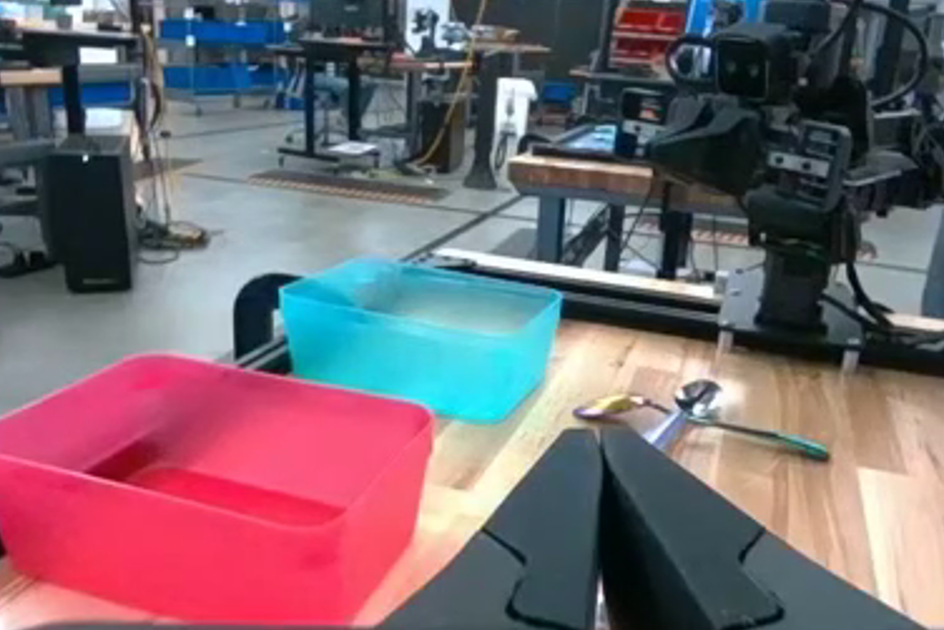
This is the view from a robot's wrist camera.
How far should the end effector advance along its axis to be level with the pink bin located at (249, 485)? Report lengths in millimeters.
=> 308 millimeters.
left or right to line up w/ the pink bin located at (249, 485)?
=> Left.
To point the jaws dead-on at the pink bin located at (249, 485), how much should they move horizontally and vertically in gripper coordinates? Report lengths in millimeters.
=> Left 172 millimeters; down 189 millimeters.
